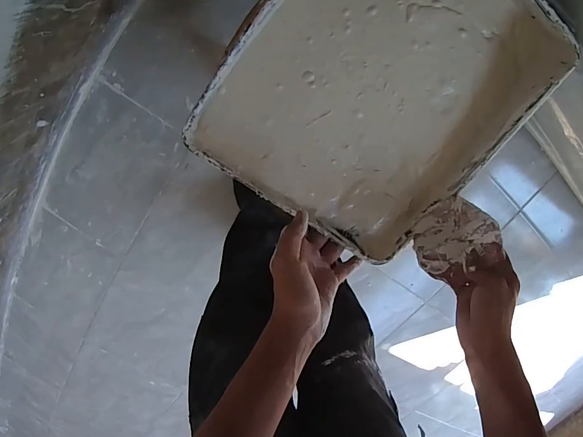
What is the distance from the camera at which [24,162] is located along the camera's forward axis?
28.30 inches

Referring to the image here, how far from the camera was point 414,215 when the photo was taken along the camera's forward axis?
17.54 inches

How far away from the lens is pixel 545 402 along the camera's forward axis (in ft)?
4.671

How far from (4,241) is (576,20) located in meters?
1.199

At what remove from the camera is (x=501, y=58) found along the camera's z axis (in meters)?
0.375

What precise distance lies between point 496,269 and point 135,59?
83.9cm

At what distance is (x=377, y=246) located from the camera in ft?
1.535

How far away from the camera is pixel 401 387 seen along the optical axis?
52.26 inches

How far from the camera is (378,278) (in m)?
1.112

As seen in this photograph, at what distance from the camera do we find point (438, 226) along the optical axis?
0.422 m

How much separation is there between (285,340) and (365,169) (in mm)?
201

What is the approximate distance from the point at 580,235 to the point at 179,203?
122.1 cm

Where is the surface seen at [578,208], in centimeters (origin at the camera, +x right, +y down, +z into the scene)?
(88.2, -5.1, 98.4)

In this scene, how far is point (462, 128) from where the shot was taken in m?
0.405

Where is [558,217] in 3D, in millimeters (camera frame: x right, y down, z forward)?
(814, -18, 1009)

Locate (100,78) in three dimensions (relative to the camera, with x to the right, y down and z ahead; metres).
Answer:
(-0.466, -0.344, 0.832)

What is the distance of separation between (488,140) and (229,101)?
0.958 ft
